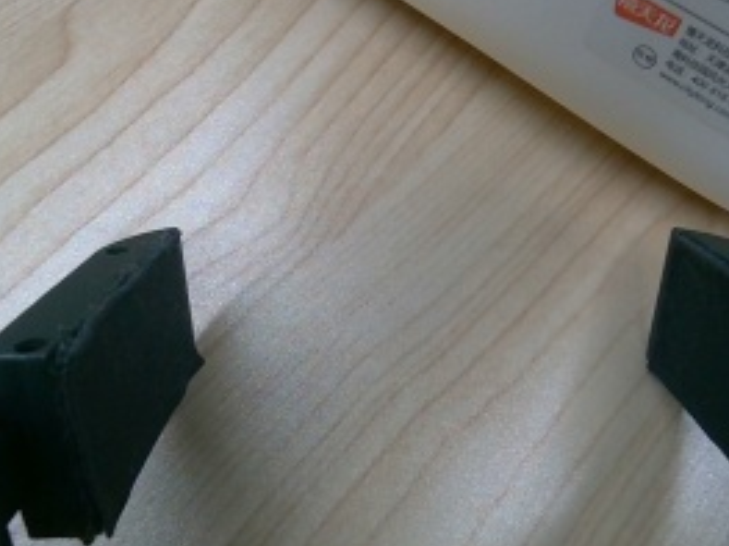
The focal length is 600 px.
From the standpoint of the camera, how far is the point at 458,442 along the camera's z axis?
0.330 ft

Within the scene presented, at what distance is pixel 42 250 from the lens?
11.7 cm

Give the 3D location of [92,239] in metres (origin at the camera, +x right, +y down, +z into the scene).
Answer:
(-0.052, -0.006, 0.118)

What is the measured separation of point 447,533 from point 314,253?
0.180 feet

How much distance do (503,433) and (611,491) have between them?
2.0 centimetres

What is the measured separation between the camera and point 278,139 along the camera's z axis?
0.127 m

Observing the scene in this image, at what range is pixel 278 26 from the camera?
0.458 feet

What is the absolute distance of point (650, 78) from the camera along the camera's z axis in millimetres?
94

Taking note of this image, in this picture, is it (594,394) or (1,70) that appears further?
(1,70)

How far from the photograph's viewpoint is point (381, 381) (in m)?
0.105

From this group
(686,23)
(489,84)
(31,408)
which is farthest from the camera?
(489,84)

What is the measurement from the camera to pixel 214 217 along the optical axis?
0.119 metres

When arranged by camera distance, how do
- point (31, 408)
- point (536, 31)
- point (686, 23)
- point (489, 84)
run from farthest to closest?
point (489, 84) → point (536, 31) → point (686, 23) → point (31, 408)

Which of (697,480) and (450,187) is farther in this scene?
(450,187)

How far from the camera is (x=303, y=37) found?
13.8cm

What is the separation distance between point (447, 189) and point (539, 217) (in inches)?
0.74

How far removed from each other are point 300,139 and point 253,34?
0.031 m

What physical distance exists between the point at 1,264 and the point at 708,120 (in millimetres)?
126

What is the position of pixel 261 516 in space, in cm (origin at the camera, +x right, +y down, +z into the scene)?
(-1.6, 3.9, 9.6)

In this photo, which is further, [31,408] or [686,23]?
[686,23]

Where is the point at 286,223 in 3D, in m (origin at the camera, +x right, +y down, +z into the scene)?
(-0.015, -0.010, 0.119)

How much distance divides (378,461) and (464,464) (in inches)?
0.56

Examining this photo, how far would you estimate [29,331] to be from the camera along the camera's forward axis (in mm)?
66
